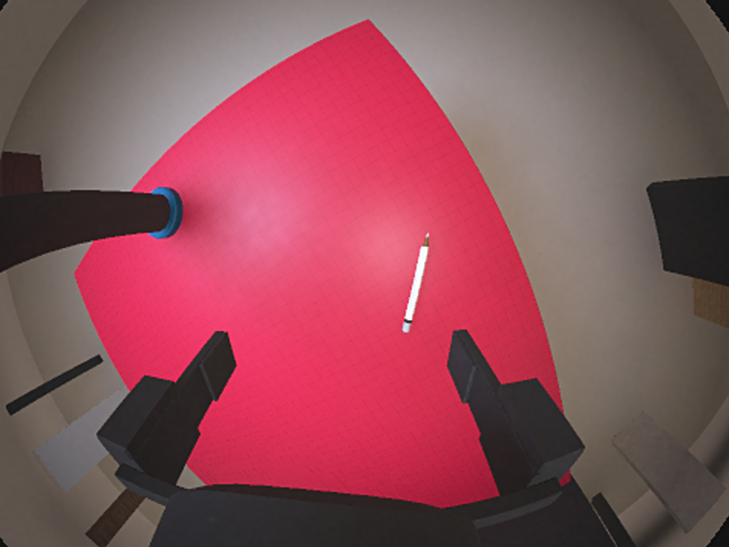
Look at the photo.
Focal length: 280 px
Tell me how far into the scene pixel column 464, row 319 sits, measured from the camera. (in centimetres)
38.6 cm, roughly.
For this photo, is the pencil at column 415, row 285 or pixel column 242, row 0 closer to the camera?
Pretty sure it's the pencil at column 415, row 285.
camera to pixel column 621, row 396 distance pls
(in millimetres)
Roughly 1155 mm.
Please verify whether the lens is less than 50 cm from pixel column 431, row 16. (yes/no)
No.
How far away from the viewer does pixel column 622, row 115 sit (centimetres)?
89.1 cm.
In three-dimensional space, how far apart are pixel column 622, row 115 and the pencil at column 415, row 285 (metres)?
1.763 m
